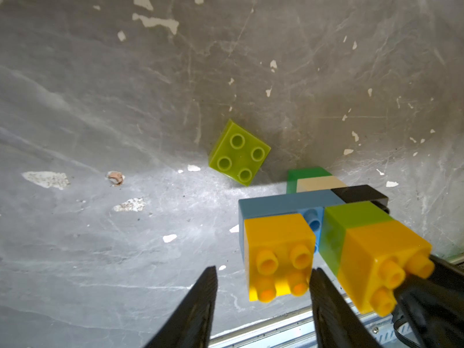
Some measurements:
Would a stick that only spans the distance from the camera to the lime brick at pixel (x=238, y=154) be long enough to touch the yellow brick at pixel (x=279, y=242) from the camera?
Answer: yes
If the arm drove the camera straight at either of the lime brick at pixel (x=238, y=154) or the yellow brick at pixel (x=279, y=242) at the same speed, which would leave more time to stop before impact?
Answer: the lime brick
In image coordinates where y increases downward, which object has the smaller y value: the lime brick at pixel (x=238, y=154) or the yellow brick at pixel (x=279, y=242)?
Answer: the lime brick
